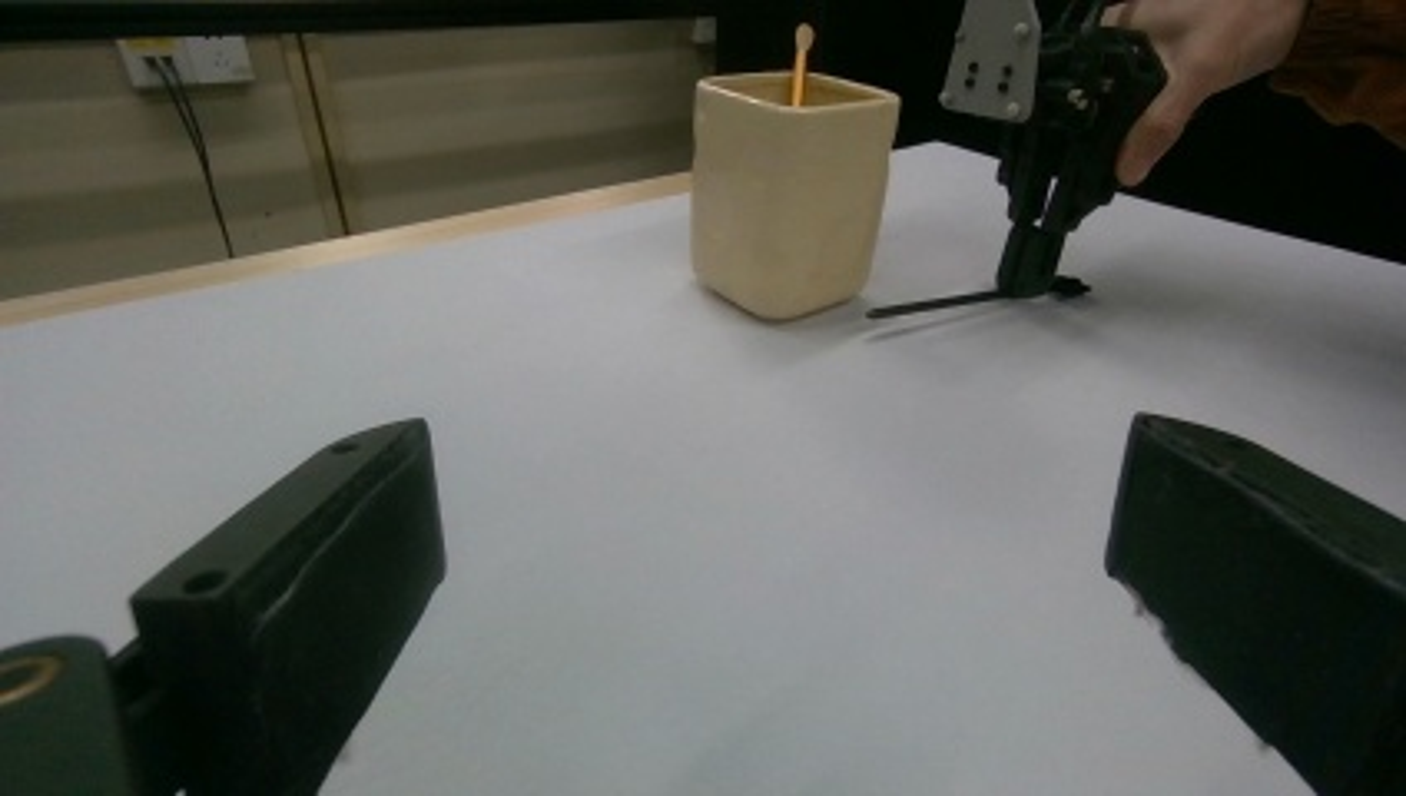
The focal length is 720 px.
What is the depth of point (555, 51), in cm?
156.9
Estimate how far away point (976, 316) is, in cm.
39.8
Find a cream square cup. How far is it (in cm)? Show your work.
Location: (787, 160)
Endpoints: (788, 317), (796, 108)
Apparent size = sqrt((796 - 788)**2 + (317 - 108)**2) = 209 px
Real size ~ 10.2 cm
Distance = focal length * real size / apparent size = 720 * 10.2 / 209 = 35.1 cm
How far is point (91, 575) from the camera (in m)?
0.221
